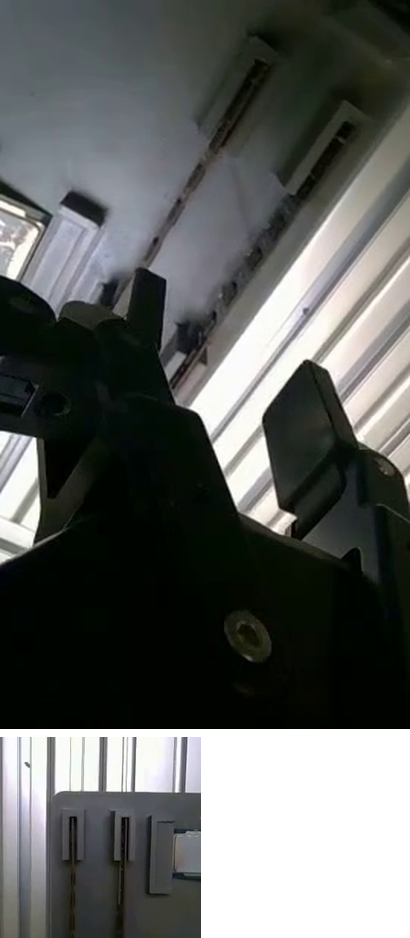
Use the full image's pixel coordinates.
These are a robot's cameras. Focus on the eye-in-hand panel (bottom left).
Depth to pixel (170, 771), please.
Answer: 10.5 in
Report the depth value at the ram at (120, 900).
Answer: 10.2 in
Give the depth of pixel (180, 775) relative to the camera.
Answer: 10.5 in
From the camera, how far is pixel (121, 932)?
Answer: 10.2 in
